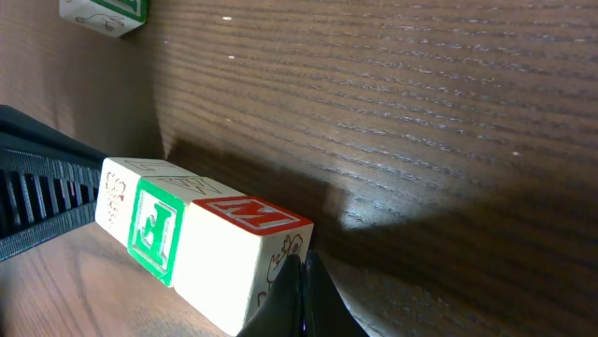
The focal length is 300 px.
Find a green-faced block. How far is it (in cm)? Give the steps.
Location: (159, 209)
Endpoints: (148, 269), (162, 189)
Size in the image = sqrt((162 - 148)^2 + (269 - 189)^2) = 81 px
Real size ≈ 2.8 cm
Distance = focal length * real size / size in the image = 300 * 2.8 / 81 = 10.4 cm
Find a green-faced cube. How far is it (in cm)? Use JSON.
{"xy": [113, 17], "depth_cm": 15.5}
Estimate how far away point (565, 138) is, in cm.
6.9
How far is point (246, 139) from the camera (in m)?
0.122
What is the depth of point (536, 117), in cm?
7.2
